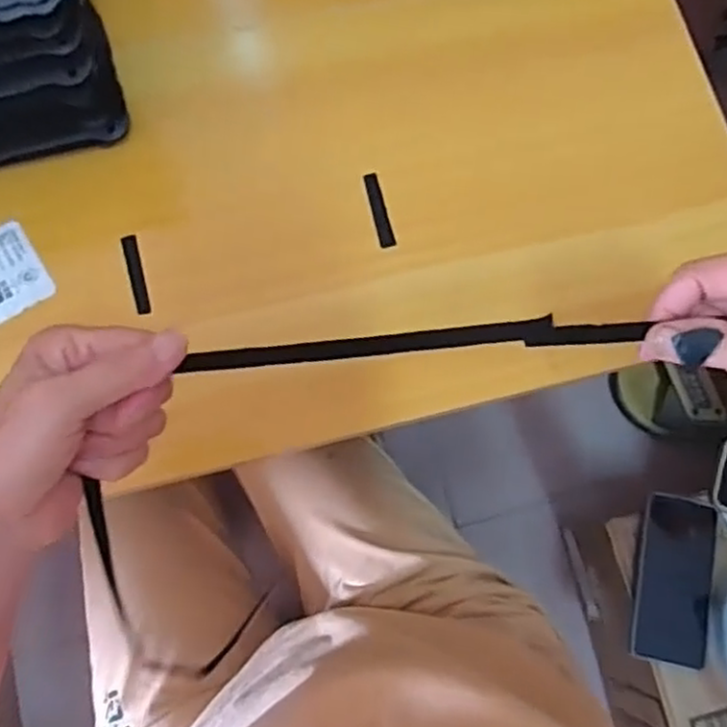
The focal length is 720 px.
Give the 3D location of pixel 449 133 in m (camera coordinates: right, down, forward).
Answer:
(0.064, -0.168, 0.526)

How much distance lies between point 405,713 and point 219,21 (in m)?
0.480

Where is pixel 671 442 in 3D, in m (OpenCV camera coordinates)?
(0.401, 0.102, 0.931)

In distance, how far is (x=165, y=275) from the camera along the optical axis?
48.7 centimetres

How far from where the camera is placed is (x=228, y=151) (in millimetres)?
541

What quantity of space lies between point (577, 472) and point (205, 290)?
0.642 meters

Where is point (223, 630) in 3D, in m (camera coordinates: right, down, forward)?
(-0.102, 0.196, 0.529)

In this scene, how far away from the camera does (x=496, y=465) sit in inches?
36.72

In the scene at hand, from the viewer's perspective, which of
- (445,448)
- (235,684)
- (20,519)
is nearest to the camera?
(20,519)

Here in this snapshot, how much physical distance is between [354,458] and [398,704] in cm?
22.1

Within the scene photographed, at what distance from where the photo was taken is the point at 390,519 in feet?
1.678

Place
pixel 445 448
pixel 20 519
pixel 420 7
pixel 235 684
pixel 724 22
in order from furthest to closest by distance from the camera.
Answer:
pixel 724 22
pixel 445 448
pixel 420 7
pixel 235 684
pixel 20 519

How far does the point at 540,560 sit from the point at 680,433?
9.60 inches

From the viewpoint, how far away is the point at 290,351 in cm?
30.6

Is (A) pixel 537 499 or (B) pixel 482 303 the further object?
(A) pixel 537 499

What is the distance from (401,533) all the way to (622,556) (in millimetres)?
350

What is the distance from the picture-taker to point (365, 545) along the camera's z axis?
0.502 m

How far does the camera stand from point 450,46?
52.2 cm

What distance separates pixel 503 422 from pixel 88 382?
2.383 ft

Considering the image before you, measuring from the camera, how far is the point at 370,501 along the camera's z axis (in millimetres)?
516

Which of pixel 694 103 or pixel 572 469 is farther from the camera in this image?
pixel 572 469

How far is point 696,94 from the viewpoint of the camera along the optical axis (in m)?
0.500
